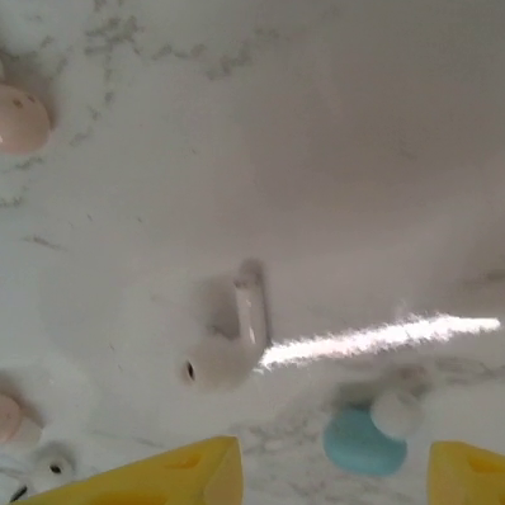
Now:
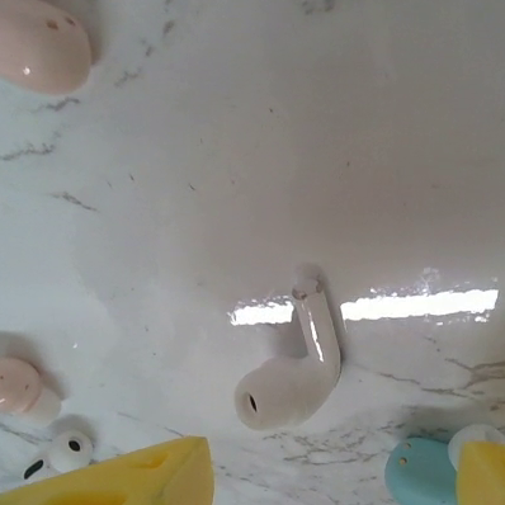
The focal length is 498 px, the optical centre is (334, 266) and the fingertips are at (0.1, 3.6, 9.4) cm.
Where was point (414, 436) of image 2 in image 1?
[344, 409]
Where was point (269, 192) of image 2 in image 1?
[202, 212]
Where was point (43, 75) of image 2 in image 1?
[12, 142]
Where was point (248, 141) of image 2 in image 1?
[179, 177]
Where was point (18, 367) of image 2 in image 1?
out of view
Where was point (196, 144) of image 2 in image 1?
[138, 183]
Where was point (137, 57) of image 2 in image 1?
[86, 121]
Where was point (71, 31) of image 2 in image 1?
[32, 106]
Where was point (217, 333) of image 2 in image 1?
[174, 339]
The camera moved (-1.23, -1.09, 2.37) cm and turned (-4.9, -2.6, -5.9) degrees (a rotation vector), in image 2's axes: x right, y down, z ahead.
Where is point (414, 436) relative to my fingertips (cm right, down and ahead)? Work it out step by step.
In image 1: (344, 409)
Lens distortion: small
Corrected for the turn = (344, 409) rotated by (4.9, 2.6, 5.9) degrees = (354, 366)
Parallax in y = 366 - 436 = -70 px
Pixels from centre = 366 - 266 = 100 px
Depth = (focal length * move down - pixels from centre * move ahead) / parallax = (498 * (-1.09) - 100 * 2.37) / (-70) = (-542.82 - 237) / (-70) = -779.82 / (-70) = 11.1 cm
Right of the camera = (x - centre x) * depth / focal length = (414 - 334) * 11.1 / 498 = 1.8 cm
Down from the camera = (y - centre y) * depth / focal length = (436 - 266) * 11.1 / 498 = 3.8 cm
Offset = (right, down, depth) - fingertips = (1.8, 3.8, 11.1) - (0.1, 3.6, 9.4) = (1.7, 0.2, 1.7) cm
Between the fingers? maybe
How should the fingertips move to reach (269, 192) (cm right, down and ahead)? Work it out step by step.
In image 1: (202, 212)
Lens distortion: small
Corrected for the turn = (202, 212) rotated by (4.9, 2.6, 5.9) degrees = (233, 157)
Parallax in x = 233 - 269 = -36 px
Pixels from centre = 233 - 334 = -101 px
Depth = (focal length * move right - pixels from centre * move ahead) / parallax = (498 * (-1.23) - (-101) * 2.37) / (-36) = (-612.54 - (-239.37)) / (-36) = -373.17 / (-36) = 10.4 cm
Right of the camera = (x - centre x) * depth / focal length = (269 - 334) * 10.4 / 498 = -1.4 cm
Down from the camera = (y - centre y) * depth / focal length = (192 - 266) * 10.4 / 498 = -1.5 cm
Offset = (right, down, depth) - fingertips = (-1.4, -1.5, 10.4) - (0.1, 3.6, 9.4) = (-1.5, -5.1, 1.0) cm
Between the fingers? no
